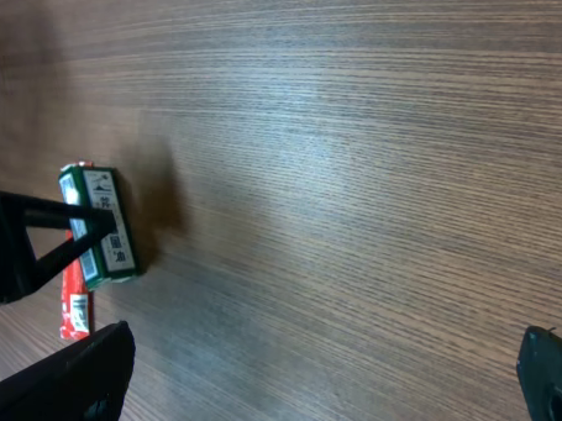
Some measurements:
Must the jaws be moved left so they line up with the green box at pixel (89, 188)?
yep
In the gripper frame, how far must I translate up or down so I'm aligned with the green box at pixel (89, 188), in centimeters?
down: 5.1 centimeters
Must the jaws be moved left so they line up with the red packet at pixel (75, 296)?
yep
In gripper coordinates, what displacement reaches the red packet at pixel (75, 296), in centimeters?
left: 21.6 centimeters, down: 14.8 centimeters, forward: 20.1 centimeters
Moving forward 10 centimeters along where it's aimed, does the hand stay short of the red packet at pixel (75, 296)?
yep
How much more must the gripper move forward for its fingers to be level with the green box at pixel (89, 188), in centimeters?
around 21.2 centimeters
